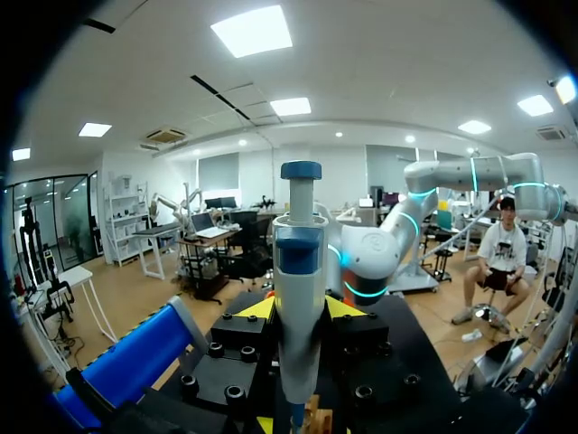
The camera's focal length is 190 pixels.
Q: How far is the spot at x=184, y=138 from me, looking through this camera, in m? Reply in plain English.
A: Estimated at 3.51 m.
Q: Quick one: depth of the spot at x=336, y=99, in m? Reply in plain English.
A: 2.46 m, roughly.
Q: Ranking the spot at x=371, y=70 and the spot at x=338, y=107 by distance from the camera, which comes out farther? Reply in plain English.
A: the spot at x=338, y=107
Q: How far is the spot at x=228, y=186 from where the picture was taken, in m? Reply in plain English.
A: I'd estimate 5.44 m.
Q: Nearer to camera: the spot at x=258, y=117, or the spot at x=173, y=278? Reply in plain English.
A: The spot at x=173, y=278 sits closer.
